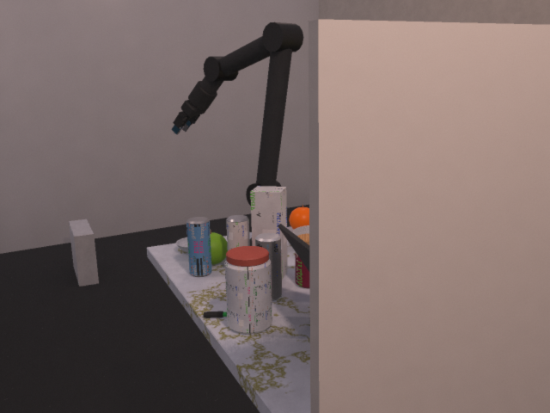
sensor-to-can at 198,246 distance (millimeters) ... 1260
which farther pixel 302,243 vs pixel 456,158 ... pixel 302,243
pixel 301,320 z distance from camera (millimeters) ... 1046
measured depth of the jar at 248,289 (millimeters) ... 969
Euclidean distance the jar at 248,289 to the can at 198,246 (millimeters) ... 323
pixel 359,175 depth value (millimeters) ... 560
